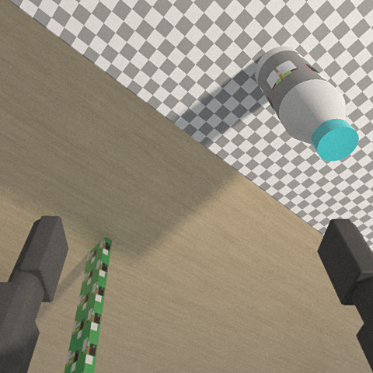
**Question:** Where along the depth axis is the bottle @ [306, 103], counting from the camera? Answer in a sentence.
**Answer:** The bottle @ [306, 103] has a depth from the camera of 28.0 centimeters.

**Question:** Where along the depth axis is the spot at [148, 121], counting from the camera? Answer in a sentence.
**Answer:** The spot at [148, 121] has a depth from the camera of 116.7 centimeters.

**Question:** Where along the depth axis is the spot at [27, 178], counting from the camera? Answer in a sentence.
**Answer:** The spot at [27, 178] has a depth from the camera of 127.6 centimeters.

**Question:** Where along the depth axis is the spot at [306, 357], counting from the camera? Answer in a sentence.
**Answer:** The spot at [306, 357] has a depth from the camera of 236.8 centimeters.

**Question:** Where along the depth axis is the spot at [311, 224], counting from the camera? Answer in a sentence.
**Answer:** The spot at [311, 224] has a depth from the camera of 54.4 centimeters.

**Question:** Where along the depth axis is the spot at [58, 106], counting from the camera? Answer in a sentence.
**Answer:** The spot at [58, 106] has a depth from the camera of 110.6 centimeters.

